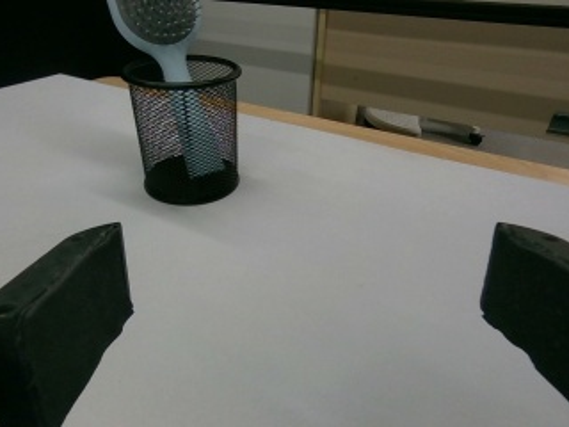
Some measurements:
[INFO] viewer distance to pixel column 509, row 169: 0.437 m
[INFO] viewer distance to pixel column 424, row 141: 0.490 m
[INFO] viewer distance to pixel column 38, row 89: 0.554 m
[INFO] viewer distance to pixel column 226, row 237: 0.277 m
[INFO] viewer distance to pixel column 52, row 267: 0.066 m
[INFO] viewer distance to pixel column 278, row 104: 1.608 m
